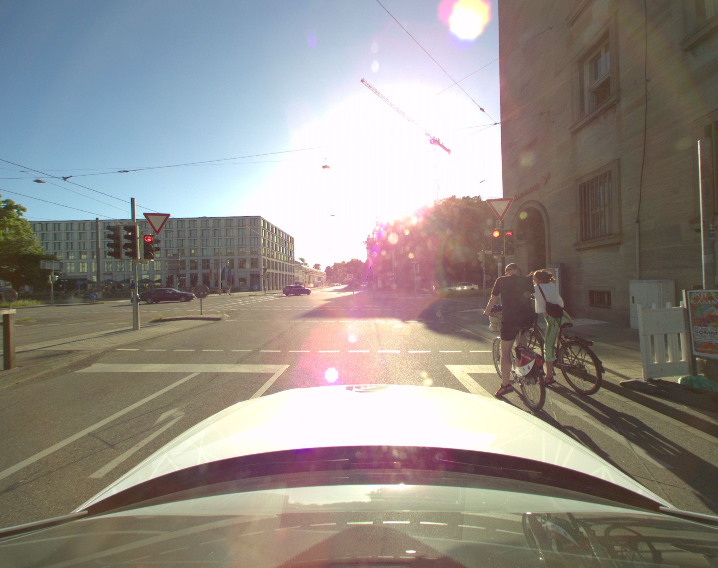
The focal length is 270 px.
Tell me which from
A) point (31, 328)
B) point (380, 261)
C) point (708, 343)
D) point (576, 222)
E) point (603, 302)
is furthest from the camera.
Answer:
point (380, 261)

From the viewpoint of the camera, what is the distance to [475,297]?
2370 cm

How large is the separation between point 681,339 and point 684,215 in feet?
15.2

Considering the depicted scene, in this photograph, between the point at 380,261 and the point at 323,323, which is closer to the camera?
the point at 323,323

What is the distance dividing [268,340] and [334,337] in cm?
183

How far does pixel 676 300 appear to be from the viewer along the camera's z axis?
12.2 feet

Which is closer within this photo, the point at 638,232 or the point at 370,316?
the point at 638,232

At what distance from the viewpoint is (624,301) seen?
307 inches

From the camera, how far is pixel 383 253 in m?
46.8

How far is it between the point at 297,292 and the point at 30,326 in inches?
1035

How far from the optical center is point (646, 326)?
12.1 ft

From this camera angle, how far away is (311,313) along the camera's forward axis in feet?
47.2

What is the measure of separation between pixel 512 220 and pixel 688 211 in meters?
7.56

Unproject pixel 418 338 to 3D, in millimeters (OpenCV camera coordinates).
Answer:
(1561, 1581, 7662)

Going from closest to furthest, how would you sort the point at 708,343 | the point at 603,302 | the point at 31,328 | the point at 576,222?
the point at 708,343, the point at 603,302, the point at 576,222, the point at 31,328

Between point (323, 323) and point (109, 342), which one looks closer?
point (109, 342)

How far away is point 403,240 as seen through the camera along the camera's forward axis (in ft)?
158

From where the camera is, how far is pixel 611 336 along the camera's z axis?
661 centimetres

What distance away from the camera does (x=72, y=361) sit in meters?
5.45

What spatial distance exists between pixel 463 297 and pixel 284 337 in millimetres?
19652

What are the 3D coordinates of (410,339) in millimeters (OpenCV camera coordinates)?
(1336, 1604, 7689)

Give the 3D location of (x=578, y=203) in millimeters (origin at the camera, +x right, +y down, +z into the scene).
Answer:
(7449, -2691, 9325)

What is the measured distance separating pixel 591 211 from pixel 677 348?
6.83 meters
